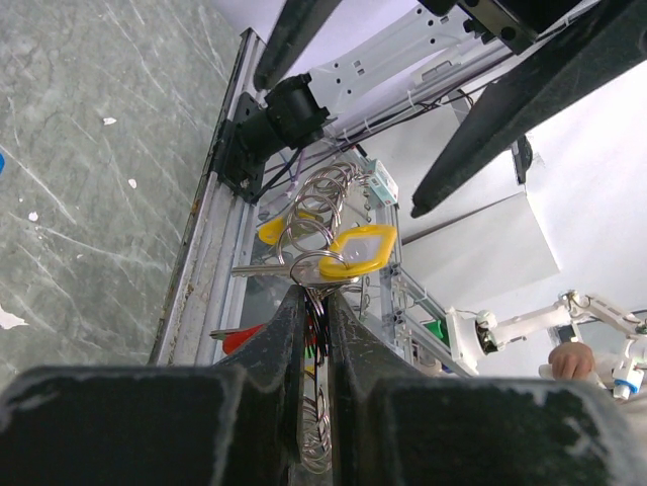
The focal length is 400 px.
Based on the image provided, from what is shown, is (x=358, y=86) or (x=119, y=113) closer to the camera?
(x=119, y=113)

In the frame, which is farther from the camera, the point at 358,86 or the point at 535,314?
the point at 535,314

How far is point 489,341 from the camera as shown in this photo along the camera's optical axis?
103.3cm

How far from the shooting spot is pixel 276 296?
54.6 centimetres

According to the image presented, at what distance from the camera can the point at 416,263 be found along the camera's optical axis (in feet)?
5.37

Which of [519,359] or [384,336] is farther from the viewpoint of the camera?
[519,359]

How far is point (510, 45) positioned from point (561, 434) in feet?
0.55

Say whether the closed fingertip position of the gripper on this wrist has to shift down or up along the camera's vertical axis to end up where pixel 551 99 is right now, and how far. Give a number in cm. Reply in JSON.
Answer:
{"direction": "up", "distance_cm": 6.0}

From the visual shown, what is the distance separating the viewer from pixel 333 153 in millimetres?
914

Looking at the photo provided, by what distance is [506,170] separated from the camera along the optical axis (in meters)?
1.22

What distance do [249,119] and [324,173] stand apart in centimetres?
44.4

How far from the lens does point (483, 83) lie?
2.591ft

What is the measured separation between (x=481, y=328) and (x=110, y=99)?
3.148 ft

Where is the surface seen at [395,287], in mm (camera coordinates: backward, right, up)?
(-902, 167, -94)

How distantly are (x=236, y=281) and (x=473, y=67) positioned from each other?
626mm

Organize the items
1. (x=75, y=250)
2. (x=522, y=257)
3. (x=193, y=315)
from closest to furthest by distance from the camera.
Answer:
1. (x=75, y=250)
2. (x=193, y=315)
3. (x=522, y=257)

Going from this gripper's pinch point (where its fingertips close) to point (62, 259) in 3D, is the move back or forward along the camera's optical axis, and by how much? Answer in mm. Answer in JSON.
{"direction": "forward", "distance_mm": 180}

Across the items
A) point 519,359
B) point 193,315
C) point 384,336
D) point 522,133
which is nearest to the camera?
point 384,336

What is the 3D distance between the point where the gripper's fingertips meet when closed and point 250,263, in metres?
0.39

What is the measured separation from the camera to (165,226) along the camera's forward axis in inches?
16.95

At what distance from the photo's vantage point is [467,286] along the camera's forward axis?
1.73 meters

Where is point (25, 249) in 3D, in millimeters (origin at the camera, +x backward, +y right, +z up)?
(-310, -235, -3)

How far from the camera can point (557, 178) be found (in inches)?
48.04

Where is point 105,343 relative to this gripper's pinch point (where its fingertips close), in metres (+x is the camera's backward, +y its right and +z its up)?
(-0.187, -0.187, -0.065)

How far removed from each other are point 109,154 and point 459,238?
132.9 centimetres

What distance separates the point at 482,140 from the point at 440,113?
1030mm

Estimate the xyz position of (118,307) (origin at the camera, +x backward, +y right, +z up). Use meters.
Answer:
(-0.357, -0.185, -0.056)
